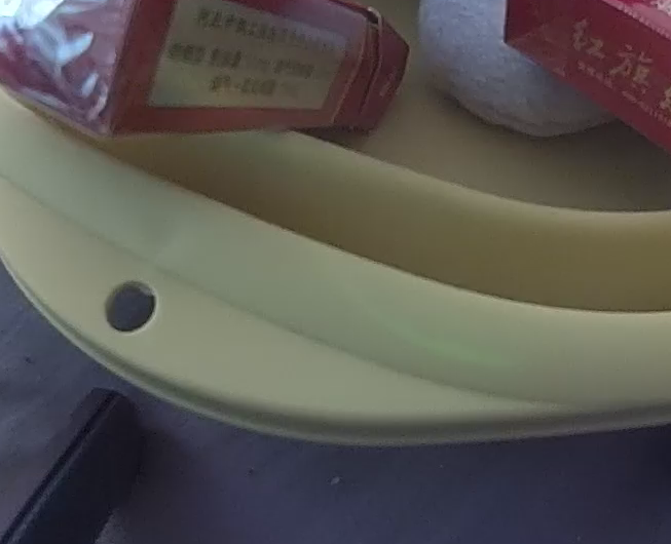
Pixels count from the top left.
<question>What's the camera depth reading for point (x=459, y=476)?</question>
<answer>About 0.109 m.</answer>
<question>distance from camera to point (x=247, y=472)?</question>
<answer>Roughly 0.111 m.</answer>
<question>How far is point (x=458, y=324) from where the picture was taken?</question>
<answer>0.067 m or so.</answer>
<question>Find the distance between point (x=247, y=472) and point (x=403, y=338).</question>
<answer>That's roughly 0.058 m.</answer>
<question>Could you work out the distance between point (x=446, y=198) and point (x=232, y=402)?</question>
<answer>Just about 0.037 m.</answer>
